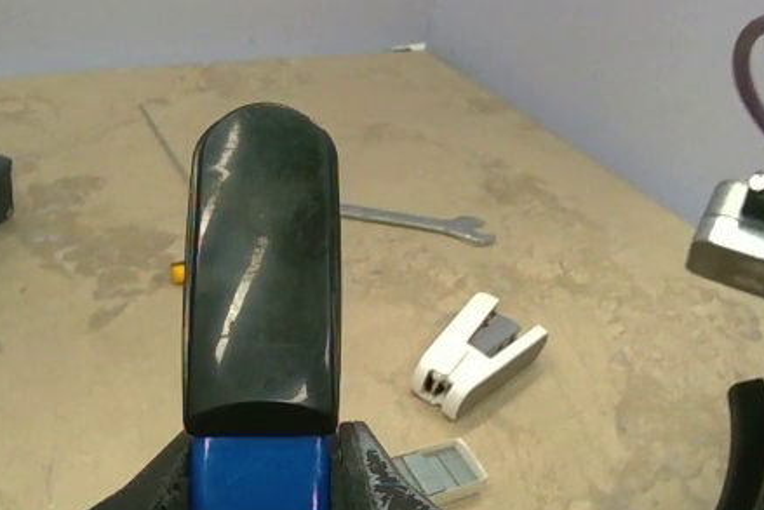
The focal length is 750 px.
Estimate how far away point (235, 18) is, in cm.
79.4
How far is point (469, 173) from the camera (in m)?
0.707
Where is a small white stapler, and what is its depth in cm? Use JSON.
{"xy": [479, 352], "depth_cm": 46.8}
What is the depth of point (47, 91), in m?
0.659
